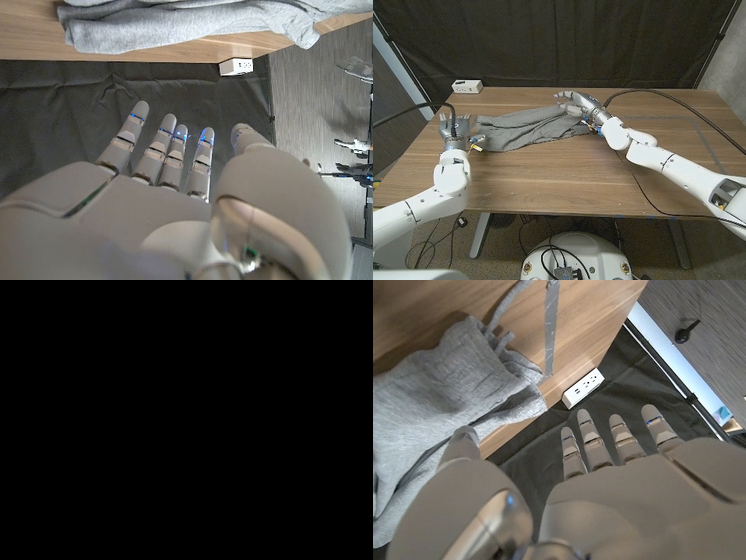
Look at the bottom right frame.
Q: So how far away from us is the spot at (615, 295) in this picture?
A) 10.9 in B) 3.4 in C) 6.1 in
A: A) 10.9 in
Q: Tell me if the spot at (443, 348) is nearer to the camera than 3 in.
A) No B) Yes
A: A) No
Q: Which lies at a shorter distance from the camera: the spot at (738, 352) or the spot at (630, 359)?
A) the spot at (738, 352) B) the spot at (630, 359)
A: B) the spot at (630, 359)
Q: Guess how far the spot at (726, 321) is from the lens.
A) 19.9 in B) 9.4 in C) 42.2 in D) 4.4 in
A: C) 42.2 in
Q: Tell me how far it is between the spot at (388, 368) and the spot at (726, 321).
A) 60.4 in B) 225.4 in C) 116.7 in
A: A) 60.4 in
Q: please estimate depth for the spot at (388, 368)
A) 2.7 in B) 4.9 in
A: B) 4.9 in
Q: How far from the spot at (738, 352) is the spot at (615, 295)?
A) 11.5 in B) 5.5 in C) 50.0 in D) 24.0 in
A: C) 50.0 in
